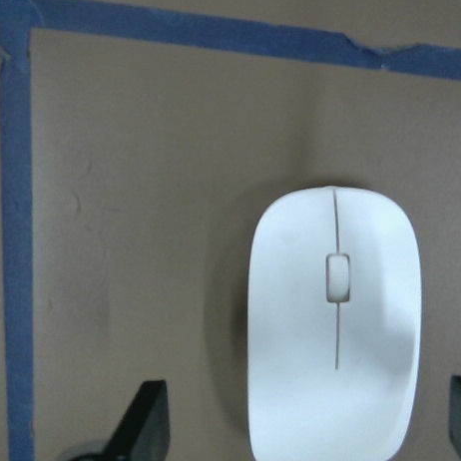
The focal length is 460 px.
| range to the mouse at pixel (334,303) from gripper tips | 3.4 centimeters |
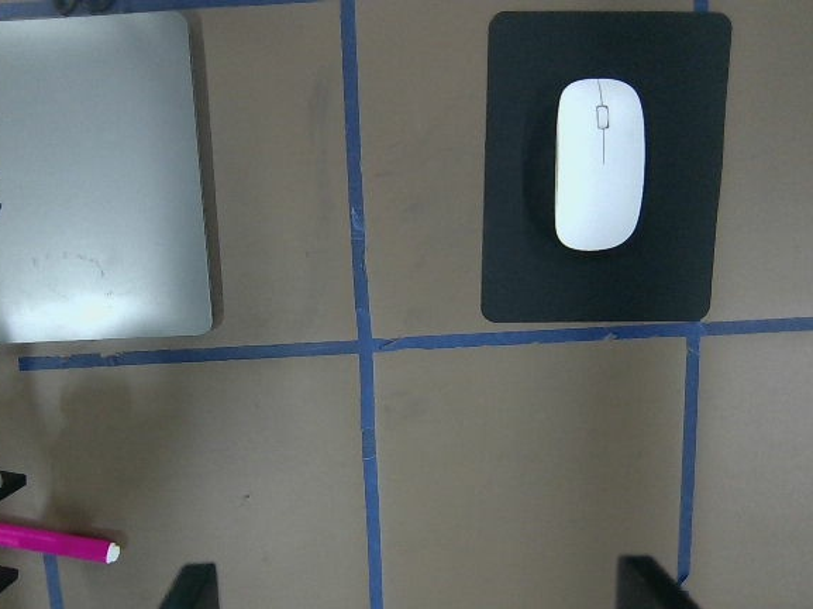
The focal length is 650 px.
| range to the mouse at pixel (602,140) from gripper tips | 35.8 centimeters |
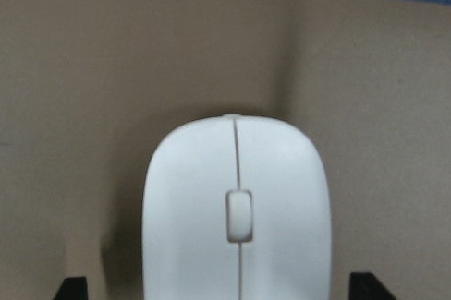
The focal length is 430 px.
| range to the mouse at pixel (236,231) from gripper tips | 4.3 centimeters |
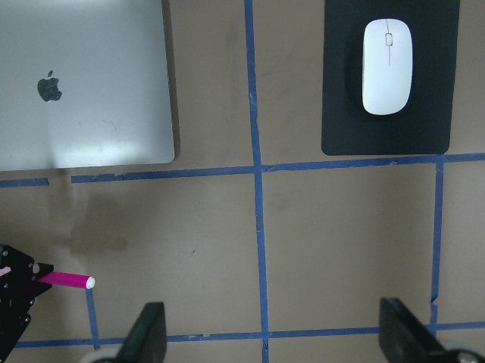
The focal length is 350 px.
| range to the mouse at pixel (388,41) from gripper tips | 37.5 centimeters |
